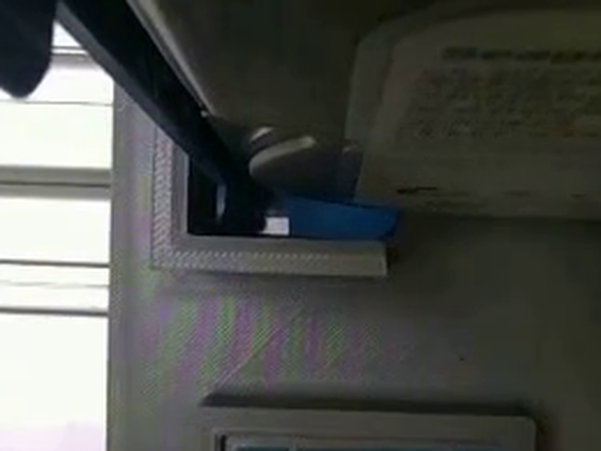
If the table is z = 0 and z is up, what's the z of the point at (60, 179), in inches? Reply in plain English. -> It's 0.0 inches up.
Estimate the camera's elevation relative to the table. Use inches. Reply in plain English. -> It's 6.6 inches up.
